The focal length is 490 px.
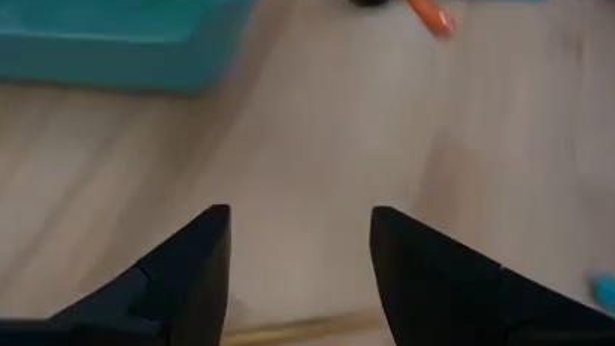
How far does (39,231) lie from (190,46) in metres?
0.106

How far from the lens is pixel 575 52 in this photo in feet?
1.213

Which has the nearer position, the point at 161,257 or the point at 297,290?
the point at 161,257

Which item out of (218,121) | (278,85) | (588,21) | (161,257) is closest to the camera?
(161,257)

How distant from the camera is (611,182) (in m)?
0.320

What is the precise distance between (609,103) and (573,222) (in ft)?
0.367

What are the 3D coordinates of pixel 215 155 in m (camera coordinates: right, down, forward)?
(-0.048, -0.009, 0.247)

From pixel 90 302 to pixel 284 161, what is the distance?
19.7cm

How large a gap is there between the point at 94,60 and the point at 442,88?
21.0cm

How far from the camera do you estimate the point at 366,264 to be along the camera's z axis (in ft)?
0.806

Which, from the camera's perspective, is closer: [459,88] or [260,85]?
[260,85]

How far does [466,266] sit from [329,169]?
0.610 ft

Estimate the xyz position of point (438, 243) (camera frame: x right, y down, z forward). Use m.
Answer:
(0.023, 0.012, 0.088)

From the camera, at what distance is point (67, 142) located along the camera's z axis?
0.742ft

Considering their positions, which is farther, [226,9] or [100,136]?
[100,136]

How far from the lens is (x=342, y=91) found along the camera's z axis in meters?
0.290

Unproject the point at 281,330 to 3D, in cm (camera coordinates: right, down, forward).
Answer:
(-1.2, 7.0, 21.8)

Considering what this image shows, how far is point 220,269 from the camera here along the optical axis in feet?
0.299

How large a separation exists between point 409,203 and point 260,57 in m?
0.120

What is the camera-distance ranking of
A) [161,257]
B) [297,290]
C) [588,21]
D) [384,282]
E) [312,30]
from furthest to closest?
1. [588,21]
2. [312,30]
3. [297,290]
4. [384,282]
5. [161,257]

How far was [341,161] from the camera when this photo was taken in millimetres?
268

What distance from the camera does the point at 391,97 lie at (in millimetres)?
299

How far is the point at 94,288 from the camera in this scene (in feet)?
0.664
